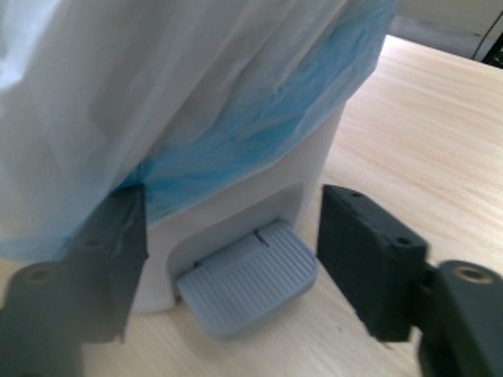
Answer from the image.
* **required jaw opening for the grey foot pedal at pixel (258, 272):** 44 mm
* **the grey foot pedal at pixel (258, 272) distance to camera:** 197 mm
